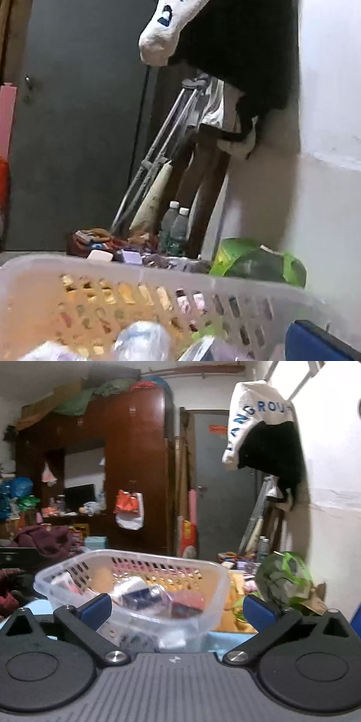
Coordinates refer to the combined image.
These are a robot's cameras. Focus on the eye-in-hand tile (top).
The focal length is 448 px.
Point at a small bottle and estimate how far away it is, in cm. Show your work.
Location: (143, 340)
Endpoints: (114, 344), (169, 354)
Size in the image = sqrt((169 - 114)^2 + (354 - 344)^2) = 56 px
Actual size: about 4.2 cm
Depth = focal length * actual size / size in the image = 448 * 4.2 / 56 = 33.6 cm
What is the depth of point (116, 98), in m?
2.584
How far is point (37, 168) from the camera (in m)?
2.551
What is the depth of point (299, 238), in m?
1.192
